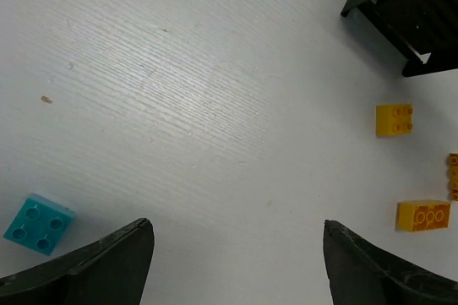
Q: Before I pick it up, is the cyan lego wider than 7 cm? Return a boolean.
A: False
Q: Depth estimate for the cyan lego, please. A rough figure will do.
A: 23 cm.
